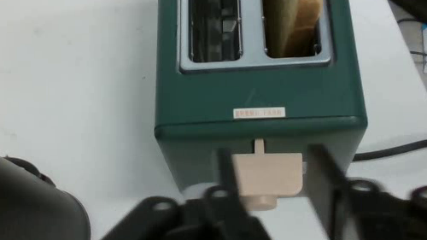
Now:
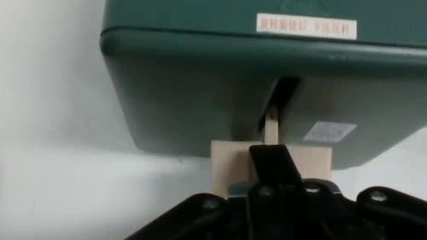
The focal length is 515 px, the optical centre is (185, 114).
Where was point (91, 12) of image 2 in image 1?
[141, 106]
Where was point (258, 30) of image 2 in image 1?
[234, 117]
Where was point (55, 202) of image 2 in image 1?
hidden
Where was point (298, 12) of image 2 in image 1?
[254, 106]
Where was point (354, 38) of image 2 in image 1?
[284, 116]
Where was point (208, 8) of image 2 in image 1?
[208, 109]
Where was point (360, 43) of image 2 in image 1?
[288, 118]
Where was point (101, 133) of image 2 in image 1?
[156, 188]
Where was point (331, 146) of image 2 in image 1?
[305, 178]
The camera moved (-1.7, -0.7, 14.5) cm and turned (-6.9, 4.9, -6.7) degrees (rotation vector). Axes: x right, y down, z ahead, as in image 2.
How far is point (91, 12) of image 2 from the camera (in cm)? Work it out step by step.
Match in image 1: (141, 106)
Lens distortion: small
With the camera's turn undone = (141, 106) rotated by (6.9, -4.9, 6.7) degrees = (101, 35)
Parallax in y = 35 - 12 = 23 px
Pixels from centre = 35 - 114 = -79 px
Depth = (focal length * move down - pixels from centre * move ahead) / parallax = (515 * (-0.7) - (-79) * 14.5) / 23 = (-360.5 - (-1145.5)) / 23 = 785 / 23 = 34.1 cm
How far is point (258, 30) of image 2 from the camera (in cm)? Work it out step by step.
Match in image 1: (234, 117)
Lens distortion: small
With the camera's turn undone = (234, 117) rotated by (6.9, -4.9, 6.7) degrees = (193, 58)
Parallax in x = 193 - 258 = -65 px
Pixels from centre = 193 - 185 = 8 px
Depth = (focal length * move right - pixels from centre * move ahead) / parallax = (515 * (-1.7) - 8 * 14.5) / (-65) = (-875.5 - 116) / (-65) = -991.5 / (-65) = 15.3 cm
